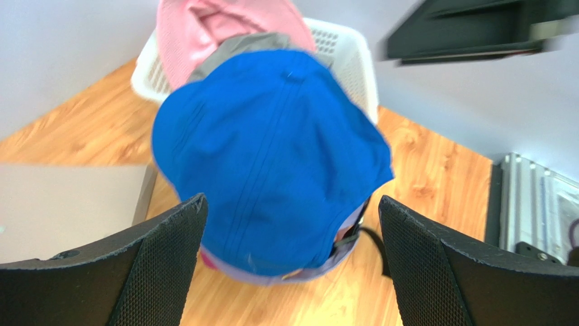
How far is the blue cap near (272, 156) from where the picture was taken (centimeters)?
About 21.2 cm
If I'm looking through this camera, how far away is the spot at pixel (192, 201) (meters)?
About 0.132 m
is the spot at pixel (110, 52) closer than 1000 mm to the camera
Yes
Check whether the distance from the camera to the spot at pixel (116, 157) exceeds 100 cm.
No
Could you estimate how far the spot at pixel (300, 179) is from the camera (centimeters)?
About 21.5 cm
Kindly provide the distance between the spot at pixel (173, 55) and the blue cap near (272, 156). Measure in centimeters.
About 34.9 cm
